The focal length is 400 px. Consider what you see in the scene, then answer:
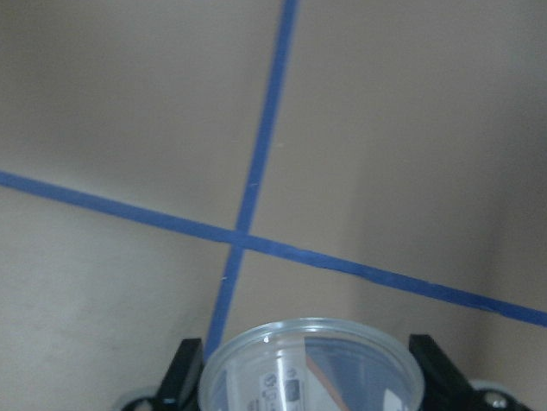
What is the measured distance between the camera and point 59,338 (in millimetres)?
267

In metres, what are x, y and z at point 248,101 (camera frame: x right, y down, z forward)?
(-0.017, -0.069, 0.265)

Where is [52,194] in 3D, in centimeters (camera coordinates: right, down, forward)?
(-14.6, -0.7, 26.5)

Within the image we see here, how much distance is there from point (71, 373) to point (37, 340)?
0.03 metres

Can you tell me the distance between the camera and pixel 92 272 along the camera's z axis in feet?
0.87

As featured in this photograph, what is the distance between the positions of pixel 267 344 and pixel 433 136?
0.568ft

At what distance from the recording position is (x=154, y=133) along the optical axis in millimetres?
265

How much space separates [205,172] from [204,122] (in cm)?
3.3

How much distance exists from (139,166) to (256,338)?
138mm

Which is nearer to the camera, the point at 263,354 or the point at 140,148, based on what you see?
the point at 263,354

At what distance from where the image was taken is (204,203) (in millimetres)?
266

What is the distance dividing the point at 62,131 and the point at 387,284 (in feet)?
0.78

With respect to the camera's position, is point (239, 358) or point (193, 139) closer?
point (239, 358)

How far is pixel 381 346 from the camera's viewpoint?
19.5 cm

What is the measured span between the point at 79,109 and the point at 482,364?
12.61 inches

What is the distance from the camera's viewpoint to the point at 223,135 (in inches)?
10.46

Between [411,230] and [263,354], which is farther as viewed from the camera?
[411,230]

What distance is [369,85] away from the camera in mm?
266

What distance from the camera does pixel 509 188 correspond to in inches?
10.59

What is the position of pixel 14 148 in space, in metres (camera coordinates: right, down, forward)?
(-0.171, -0.037, 0.264)

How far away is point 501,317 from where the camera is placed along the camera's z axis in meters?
0.27
